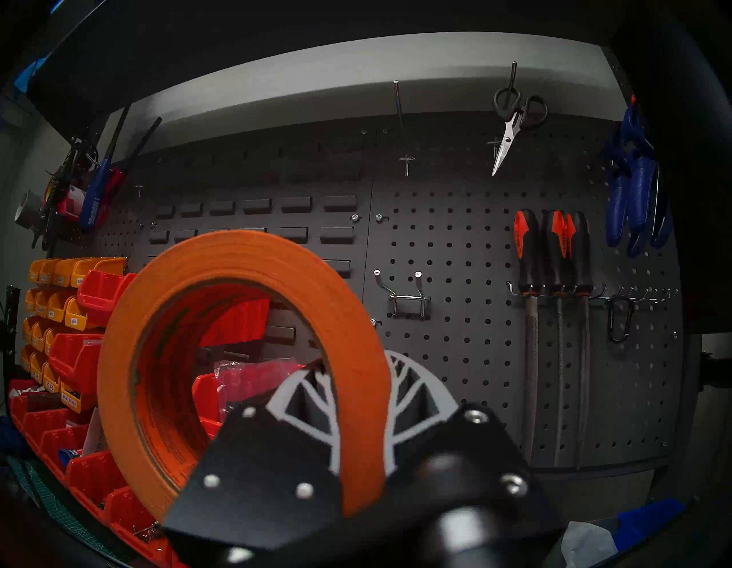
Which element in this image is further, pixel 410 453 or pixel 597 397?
pixel 597 397

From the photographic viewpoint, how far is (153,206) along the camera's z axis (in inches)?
20.50

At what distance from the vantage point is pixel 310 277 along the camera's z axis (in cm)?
8.6

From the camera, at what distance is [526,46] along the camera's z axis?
1.706 ft

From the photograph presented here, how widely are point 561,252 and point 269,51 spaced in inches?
24.96

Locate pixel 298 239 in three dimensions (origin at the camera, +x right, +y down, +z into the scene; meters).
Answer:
(-0.096, -0.065, 0.425)

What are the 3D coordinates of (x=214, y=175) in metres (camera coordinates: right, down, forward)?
(-0.275, -0.199, 0.493)

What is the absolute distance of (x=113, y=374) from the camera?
0.273 feet

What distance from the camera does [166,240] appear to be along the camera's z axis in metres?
0.491

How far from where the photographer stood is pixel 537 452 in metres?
0.297

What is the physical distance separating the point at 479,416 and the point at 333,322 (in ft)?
0.161

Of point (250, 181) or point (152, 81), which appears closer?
point (250, 181)

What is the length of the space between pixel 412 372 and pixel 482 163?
38.7cm

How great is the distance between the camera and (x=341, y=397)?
79 mm

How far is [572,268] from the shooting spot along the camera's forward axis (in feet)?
1.009

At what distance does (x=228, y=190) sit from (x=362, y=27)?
1.253 ft

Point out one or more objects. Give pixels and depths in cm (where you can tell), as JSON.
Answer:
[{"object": "wide bright orange tape roll", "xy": [238, 357]}, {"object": "double metal hook", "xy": [408, 295], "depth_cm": 37.4}, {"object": "dark grey perforated pegboard", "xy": [455, 246], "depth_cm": 37.1}]

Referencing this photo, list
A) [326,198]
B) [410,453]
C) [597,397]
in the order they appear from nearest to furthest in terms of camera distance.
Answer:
[410,453] < [597,397] < [326,198]
